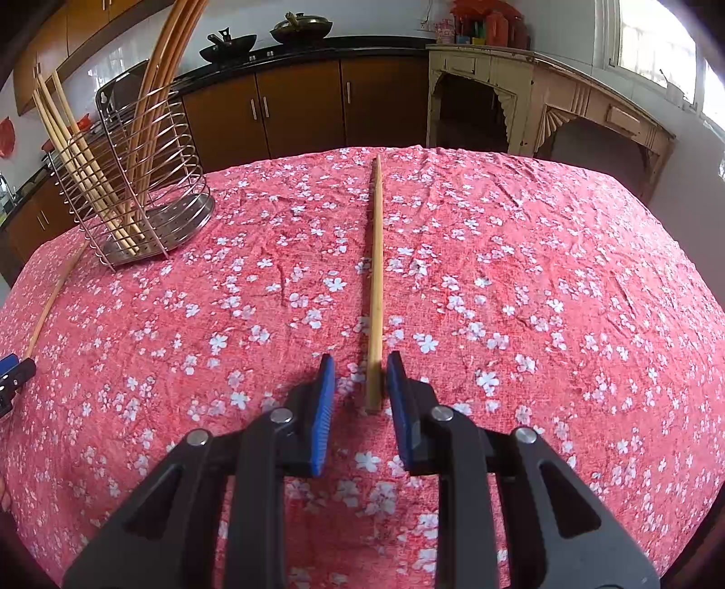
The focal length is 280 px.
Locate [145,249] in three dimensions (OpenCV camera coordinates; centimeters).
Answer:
(-19.0, -4.1, 18.9)

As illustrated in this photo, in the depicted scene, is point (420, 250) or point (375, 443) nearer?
point (375, 443)

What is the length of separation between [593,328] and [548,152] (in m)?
1.638

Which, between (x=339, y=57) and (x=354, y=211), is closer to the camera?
(x=354, y=211)

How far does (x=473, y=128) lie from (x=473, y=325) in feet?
3.535

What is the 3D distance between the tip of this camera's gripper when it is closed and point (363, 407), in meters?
0.018

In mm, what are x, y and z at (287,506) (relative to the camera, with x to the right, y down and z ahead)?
(-30, 87, 87)

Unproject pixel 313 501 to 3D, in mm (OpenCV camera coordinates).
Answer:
(-19, 84, 89)

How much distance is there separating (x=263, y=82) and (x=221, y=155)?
42.8 cm

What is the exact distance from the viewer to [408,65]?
0.918 m

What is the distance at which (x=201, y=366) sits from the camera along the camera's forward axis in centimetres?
13.0

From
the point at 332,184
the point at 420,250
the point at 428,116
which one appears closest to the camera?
the point at 420,250

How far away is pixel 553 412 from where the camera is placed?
10.6 cm

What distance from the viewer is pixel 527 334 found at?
136mm

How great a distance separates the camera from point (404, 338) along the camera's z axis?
0.457 ft

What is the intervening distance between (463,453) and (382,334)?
8.5 cm

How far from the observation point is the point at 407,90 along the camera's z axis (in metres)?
1.019

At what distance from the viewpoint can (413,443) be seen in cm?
7.1

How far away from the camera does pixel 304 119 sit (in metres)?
1.083

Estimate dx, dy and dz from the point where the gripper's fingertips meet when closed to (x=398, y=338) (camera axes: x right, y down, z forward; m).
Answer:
(0.018, -0.015, 0.010)

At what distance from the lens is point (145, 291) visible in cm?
16.7

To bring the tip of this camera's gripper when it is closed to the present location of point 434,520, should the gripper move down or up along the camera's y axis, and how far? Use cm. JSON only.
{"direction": "down", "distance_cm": 5.4}

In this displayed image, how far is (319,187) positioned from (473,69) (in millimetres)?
762

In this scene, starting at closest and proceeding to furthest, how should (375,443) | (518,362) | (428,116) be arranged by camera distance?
1. (375,443)
2. (518,362)
3. (428,116)

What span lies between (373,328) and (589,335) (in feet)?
0.454

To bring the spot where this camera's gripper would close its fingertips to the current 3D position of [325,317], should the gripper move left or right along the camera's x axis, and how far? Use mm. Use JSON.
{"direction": "left", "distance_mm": 21}
